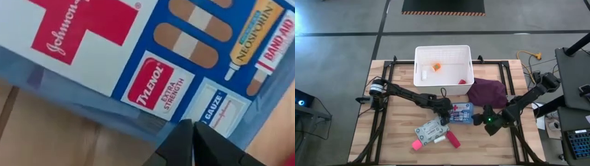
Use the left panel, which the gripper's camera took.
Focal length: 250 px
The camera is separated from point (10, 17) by 9 centimeters.
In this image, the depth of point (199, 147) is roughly 9 centimeters.
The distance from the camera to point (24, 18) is 9 centimeters.
